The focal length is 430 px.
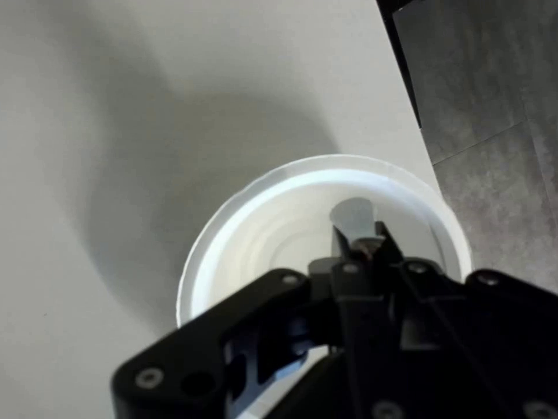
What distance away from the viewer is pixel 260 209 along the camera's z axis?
0.761 ft

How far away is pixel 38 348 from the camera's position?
0.819ft

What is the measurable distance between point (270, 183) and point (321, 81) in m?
0.082

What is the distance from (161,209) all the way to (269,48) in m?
0.109

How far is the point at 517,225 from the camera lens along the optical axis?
128.2 centimetres

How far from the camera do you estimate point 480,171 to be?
1.227 m

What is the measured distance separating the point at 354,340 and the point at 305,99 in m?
0.180

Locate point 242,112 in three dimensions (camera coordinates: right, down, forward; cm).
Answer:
(-2.1, -5.5, 24.0)

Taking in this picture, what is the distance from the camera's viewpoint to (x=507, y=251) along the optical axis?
129.4 centimetres

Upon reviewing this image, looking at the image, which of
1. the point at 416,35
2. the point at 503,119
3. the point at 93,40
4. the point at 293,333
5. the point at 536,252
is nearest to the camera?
the point at 293,333

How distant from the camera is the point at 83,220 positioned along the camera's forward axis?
23.9 centimetres

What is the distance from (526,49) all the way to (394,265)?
1.299m

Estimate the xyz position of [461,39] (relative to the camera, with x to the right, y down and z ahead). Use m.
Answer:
(0.486, -0.450, 1.135)

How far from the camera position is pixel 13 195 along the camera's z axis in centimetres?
23.1

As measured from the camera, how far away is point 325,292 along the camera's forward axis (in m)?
0.122

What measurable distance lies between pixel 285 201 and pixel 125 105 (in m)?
0.101

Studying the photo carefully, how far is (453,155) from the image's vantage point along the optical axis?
3.948ft

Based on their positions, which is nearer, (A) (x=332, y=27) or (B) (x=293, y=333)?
(B) (x=293, y=333)

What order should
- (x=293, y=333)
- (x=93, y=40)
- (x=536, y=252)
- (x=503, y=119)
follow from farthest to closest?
(x=536, y=252)
(x=503, y=119)
(x=93, y=40)
(x=293, y=333)

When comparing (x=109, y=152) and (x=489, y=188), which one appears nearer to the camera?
(x=109, y=152)

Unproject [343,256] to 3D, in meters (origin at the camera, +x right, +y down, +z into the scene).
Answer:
(0.021, 0.015, 0.140)

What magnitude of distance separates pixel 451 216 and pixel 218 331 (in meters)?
0.161

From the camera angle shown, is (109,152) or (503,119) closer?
(109,152)
